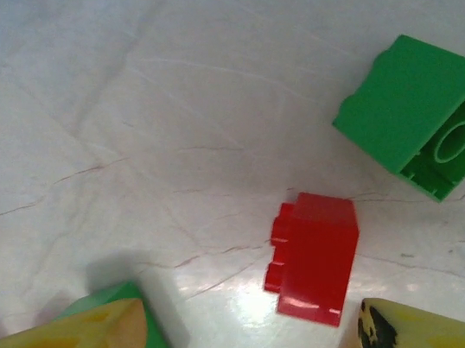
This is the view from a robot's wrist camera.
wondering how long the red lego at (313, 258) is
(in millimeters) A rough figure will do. 41 mm.
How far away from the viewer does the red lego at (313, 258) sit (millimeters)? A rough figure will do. 98 mm.
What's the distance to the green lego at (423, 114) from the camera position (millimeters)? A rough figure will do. 84 mm.
